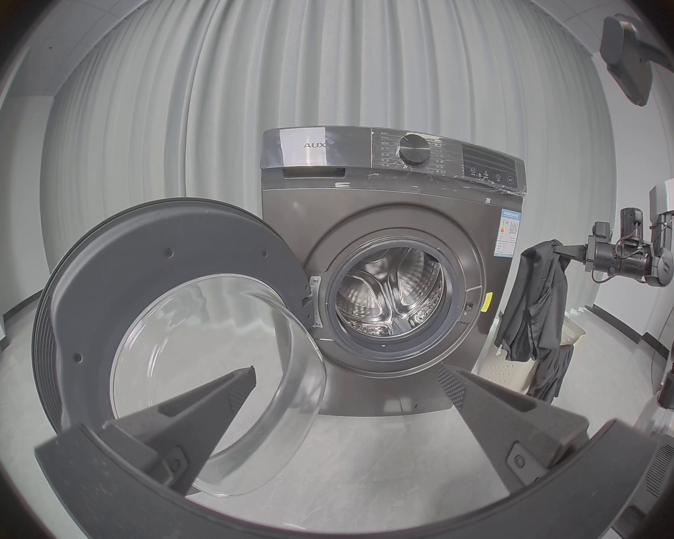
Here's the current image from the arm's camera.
The extra depth of the spot at <325, 103> over the spot at <175, 247> is 54.7 centimeters.
